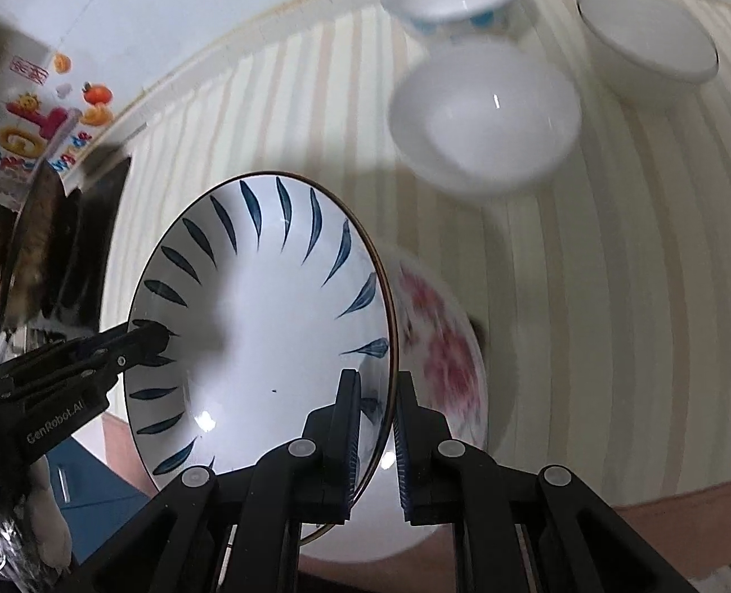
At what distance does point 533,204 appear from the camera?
0.203 metres

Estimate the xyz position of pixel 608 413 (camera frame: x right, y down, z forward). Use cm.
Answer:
(14.8, 7.2, 16.5)

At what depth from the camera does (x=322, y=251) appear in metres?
0.142

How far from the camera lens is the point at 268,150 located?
0.307 meters

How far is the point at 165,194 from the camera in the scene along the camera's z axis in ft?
1.243

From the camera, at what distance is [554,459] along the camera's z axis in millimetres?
174

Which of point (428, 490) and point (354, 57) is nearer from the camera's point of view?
point (428, 490)

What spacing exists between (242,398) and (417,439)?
0.352ft

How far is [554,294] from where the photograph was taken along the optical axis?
190 millimetres

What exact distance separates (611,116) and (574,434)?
0.746ft

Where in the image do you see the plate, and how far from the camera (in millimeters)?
[264, 338], 155 millimeters

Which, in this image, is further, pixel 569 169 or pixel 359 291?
pixel 569 169

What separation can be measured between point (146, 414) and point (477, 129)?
27.9cm

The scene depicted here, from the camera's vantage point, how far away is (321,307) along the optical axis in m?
0.143

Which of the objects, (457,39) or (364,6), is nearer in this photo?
(457,39)

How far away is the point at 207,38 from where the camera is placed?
333mm

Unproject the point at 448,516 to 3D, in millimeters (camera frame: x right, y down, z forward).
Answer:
(17, 46, 60)

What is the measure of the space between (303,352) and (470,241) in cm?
13.2
